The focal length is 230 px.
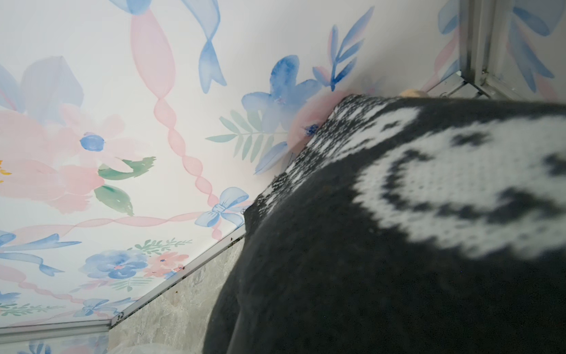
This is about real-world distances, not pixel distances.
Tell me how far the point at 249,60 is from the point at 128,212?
34.5 cm

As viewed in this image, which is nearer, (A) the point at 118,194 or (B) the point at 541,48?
(B) the point at 541,48

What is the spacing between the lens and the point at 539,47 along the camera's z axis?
11.53 inches

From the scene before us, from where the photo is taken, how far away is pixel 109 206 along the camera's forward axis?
0.40m

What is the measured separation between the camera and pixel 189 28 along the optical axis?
0.24 m

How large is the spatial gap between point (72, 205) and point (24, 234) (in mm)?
112

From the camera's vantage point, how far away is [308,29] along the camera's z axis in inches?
11.36

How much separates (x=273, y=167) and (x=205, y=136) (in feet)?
0.49

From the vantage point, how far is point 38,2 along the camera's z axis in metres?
0.19

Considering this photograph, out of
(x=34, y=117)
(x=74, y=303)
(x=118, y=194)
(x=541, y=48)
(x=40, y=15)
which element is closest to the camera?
(x=40, y=15)

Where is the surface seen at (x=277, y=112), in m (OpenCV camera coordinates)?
(-0.010, -0.095, 0.365)

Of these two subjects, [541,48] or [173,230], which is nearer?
[541,48]

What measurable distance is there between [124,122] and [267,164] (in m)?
0.23

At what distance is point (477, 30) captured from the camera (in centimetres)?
33.8

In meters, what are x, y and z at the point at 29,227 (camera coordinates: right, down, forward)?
(-0.438, 0.081, 0.374)

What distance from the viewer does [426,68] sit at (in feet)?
1.28

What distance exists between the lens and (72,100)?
0.847ft

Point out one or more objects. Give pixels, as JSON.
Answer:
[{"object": "black-and-white knitted blanket", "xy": [421, 226]}]
